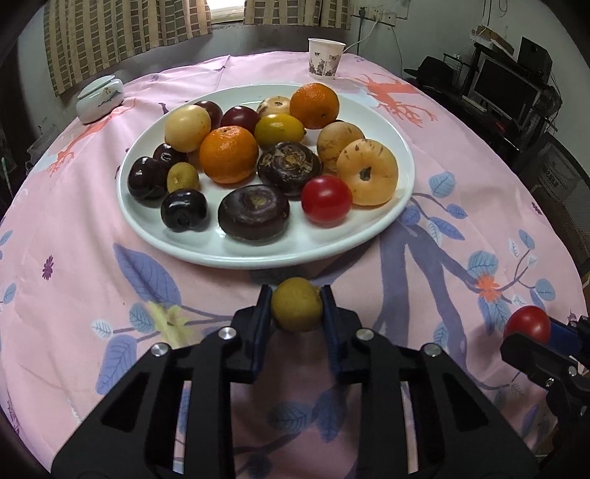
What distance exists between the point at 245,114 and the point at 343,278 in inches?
6.27

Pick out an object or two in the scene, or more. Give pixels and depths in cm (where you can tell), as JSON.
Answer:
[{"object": "small lidded white jar", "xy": [100, 98]}, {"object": "pink flowered tablecloth", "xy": [74, 258]}, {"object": "white oval plate", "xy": [360, 231], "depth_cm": 11.5}, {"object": "red tomato", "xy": [326, 199], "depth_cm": 13.3}, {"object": "small yellow-green fruit", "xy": [297, 308], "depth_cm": 10.2}, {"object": "paper cup", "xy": [325, 59], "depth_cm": 32.6}]

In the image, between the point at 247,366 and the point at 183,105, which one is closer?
the point at 247,366

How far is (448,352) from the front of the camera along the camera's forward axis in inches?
4.01

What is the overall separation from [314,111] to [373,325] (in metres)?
0.17

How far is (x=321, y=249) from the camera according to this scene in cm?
10.5

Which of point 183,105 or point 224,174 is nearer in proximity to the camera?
point 224,174

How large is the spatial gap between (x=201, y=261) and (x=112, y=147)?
27.3 centimetres

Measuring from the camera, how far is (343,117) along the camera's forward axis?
22.9cm

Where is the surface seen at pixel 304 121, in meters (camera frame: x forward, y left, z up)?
(0.179, -0.008, 0.097)

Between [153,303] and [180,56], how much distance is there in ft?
3.80

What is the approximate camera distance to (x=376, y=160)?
131 mm

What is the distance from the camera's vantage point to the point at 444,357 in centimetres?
5.8

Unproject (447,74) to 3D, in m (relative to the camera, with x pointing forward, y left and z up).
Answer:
(0.733, -0.773, 0.811)

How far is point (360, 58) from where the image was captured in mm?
506

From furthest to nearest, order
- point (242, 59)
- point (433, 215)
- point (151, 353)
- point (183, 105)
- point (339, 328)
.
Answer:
point (242, 59) > point (183, 105) > point (433, 215) > point (339, 328) > point (151, 353)

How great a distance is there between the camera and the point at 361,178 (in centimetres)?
14.1

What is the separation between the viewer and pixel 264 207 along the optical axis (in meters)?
0.13
